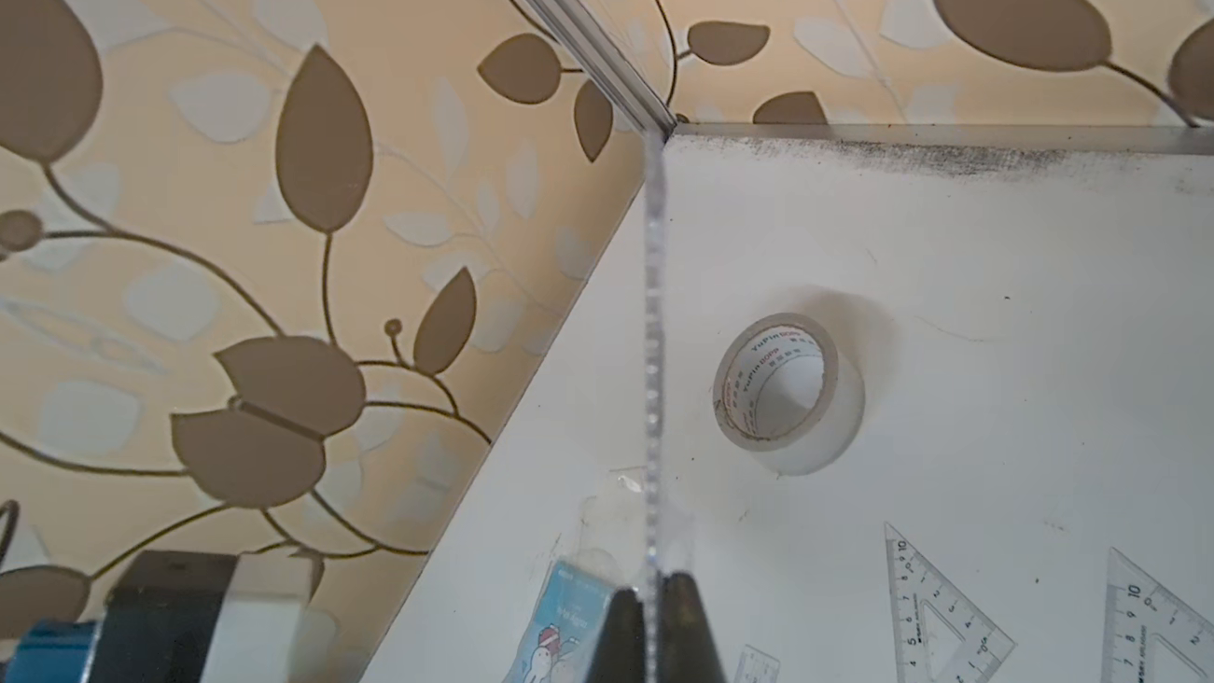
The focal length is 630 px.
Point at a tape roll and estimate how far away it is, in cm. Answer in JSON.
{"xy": [784, 384], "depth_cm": 47.6}
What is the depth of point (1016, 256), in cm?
41.6
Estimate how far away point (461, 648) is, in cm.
54.9
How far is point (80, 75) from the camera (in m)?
0.468
